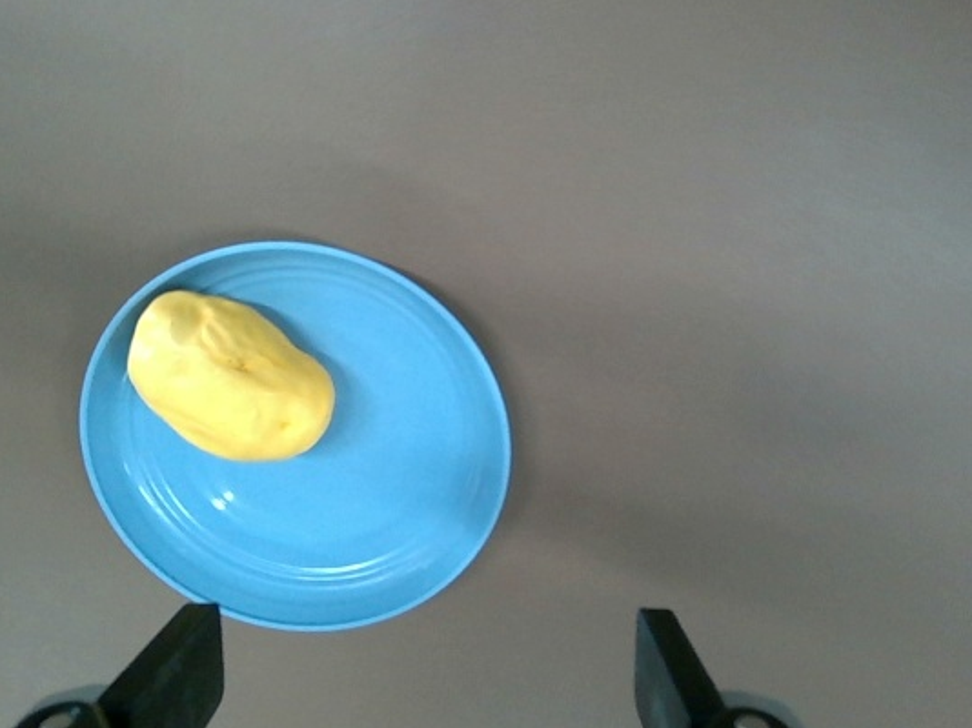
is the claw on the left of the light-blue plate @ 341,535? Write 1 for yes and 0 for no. 0
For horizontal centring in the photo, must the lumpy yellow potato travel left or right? Right.
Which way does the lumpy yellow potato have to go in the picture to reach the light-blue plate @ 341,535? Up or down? Down.
